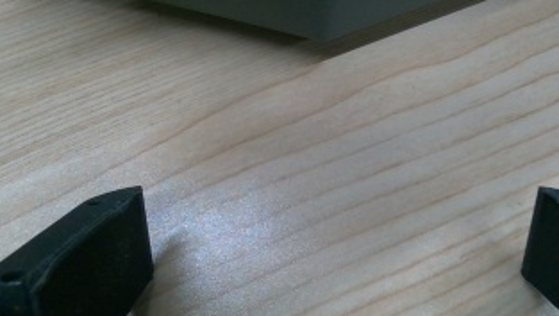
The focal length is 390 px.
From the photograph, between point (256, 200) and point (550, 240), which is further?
point (256, 200)

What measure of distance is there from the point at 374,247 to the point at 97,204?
0.07 metres

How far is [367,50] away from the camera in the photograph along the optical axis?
0.459 ft

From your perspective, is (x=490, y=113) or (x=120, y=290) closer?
(x=120, y=290)

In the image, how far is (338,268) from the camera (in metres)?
0.10

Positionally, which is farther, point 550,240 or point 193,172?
point 193,172

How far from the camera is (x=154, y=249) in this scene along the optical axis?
0.11 metres

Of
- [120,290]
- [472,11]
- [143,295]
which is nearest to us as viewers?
[120,290]

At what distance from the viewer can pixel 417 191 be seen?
0.366 feet

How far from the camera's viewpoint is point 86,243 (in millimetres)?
66

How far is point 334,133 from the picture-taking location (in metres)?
0.12

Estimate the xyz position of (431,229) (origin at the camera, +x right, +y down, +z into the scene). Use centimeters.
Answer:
(4.2, 2.0, 10.5)

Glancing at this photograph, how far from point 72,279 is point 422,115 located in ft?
0.35

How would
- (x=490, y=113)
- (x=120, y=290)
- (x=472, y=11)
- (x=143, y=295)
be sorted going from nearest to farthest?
(x=120, y=290)
(x=143, y=295)
(x=490, y=113)
(x=472, y=11)

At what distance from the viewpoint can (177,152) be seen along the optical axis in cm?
12.2

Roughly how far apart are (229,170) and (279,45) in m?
0.05

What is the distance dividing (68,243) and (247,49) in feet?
0.32

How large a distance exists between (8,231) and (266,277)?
7.5 centimetres

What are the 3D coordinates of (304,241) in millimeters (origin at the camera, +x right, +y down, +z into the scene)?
(7, 23, 106)

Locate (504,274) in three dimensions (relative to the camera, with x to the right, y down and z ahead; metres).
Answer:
(0.060, 0.031, 0.098)

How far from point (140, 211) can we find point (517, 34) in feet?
0.47

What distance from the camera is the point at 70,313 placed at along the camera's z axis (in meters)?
0.06

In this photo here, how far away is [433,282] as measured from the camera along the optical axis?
98 mm
